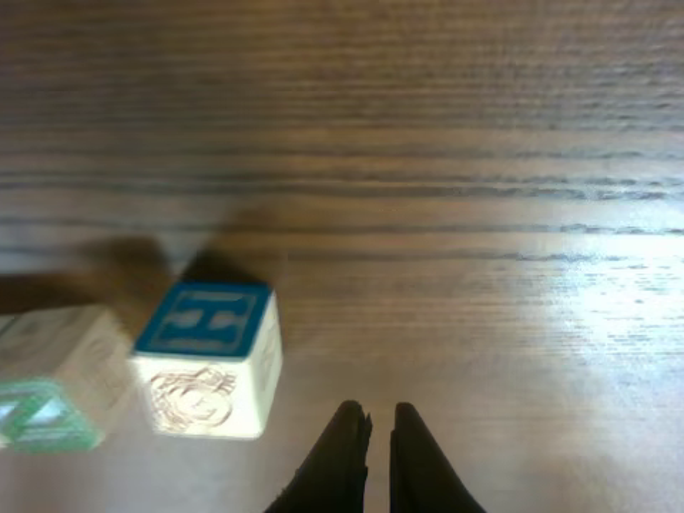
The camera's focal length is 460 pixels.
In this picture, how far from the camera is pixel (295, 486)?
a: 6.2 cm
b: 4.0 cm
=> a: 6.2 cm
For this photo, is pixel (644, 170) or pixel (509, 325) closer to the camera?
a: pixel (644, 170)
b: pixel (509, 325)
=> a: pixel (644, 170)
Please report the distance between the lens and pixel (379, 346).
a: 66.6 cm
b: 14.8 cm
c: 31.4 cm
d: 141.3 cm
=> b: 14.8 cm
which is deeper pixel (597, 299) or pixel (405, 391)
a: pixel (405, 391)
b: pixel (597, 299)
=> a: pixel (405, 391)
How far away does pixel (612, 289) sit from the point where this was shot?
a: 26.8 cm
b: 56.3 cm
c: 12.7 cm
=> c: 12.7 cm
